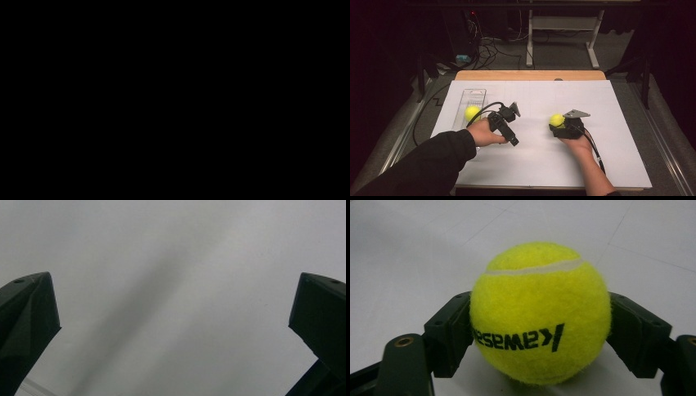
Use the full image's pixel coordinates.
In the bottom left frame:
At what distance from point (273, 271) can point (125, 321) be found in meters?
0.116

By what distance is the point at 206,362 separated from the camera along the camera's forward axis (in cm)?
18.5

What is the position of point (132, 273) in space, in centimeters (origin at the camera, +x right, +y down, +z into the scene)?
(-2.8, -1.6, 16.2)

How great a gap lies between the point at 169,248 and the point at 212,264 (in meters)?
0.033

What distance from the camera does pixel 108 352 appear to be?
0.170m

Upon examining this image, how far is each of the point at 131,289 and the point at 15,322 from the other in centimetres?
10.2

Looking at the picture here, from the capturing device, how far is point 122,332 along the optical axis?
0.553 ft

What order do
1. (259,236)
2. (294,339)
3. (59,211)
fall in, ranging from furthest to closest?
(294,339) → (259,236) → (59,211)

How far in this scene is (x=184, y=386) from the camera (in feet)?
0.610

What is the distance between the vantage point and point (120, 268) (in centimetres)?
15.9

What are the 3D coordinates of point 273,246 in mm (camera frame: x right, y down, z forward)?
(73, -38, 176)

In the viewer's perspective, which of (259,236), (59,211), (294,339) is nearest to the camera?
(59,211)

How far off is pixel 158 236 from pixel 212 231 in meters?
0.038

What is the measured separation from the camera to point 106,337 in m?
0.167

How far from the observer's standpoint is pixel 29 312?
0.069 m

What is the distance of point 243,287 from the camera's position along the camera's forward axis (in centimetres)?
17.8

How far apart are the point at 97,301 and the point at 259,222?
0.127m

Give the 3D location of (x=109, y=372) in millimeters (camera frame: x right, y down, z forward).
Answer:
(-47, 55, 173)

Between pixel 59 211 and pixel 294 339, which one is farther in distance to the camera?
pixel 294 339

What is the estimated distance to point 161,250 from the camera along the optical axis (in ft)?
0.531

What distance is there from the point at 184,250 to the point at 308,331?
0.099m

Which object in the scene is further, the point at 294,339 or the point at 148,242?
the point at 294,339

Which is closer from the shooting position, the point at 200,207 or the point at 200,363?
the point at 200,207
